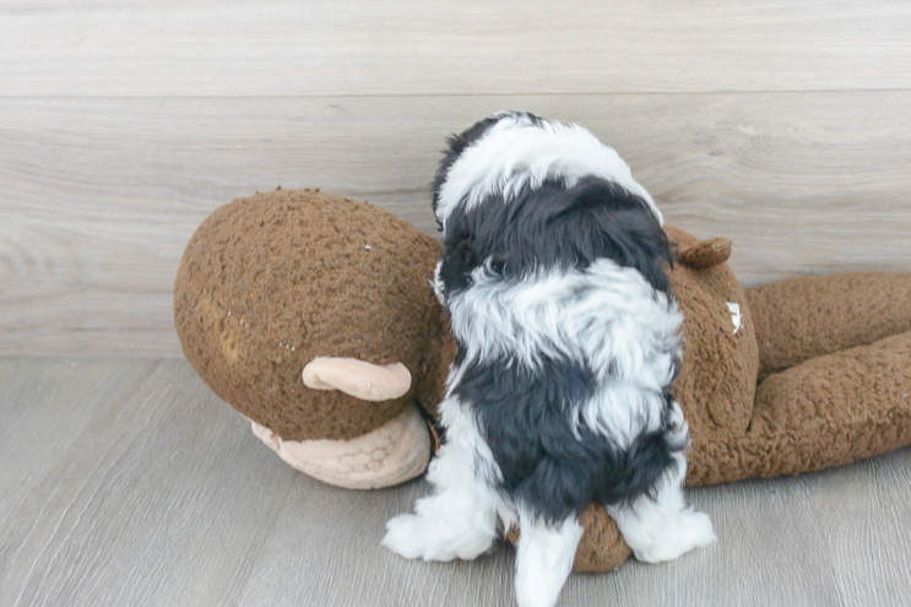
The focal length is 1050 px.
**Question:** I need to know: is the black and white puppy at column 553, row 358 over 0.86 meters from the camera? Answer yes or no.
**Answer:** No

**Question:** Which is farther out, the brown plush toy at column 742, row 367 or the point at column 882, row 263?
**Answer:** The point at column 882, row 263

